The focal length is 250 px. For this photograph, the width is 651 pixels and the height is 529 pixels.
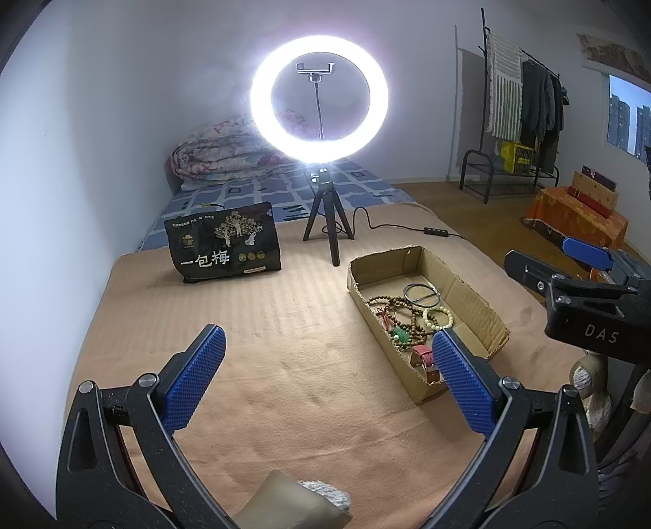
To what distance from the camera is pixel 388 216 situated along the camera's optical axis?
2.408 feet

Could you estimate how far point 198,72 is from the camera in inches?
41.69

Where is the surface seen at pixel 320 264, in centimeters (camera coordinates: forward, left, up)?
(54.4, 1.3, -1.7)

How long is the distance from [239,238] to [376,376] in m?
0.361

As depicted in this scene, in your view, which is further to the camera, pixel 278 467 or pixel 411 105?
pixel 411 105

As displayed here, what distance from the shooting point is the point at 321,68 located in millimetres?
364

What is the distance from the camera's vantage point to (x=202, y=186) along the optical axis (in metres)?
1.100

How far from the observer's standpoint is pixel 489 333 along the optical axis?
32.2 cm

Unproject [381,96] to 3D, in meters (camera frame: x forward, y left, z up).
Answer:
(0.399, -0.105, 0.305)

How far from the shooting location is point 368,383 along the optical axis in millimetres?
308

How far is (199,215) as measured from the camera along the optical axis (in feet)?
1.470

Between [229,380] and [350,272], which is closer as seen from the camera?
[229,380]

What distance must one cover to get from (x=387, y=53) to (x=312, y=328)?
77.07 inches

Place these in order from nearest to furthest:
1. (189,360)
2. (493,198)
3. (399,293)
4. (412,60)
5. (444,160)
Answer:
1. (189,360)
2. (399,293)
3. (412,60)
4. (493,198)
5. (444,160)

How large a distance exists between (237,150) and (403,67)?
144.0 cm

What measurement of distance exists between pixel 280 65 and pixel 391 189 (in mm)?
727

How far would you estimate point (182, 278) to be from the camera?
510 millimetres

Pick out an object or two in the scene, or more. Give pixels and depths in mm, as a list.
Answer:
- box [468, 289]: 369 mm
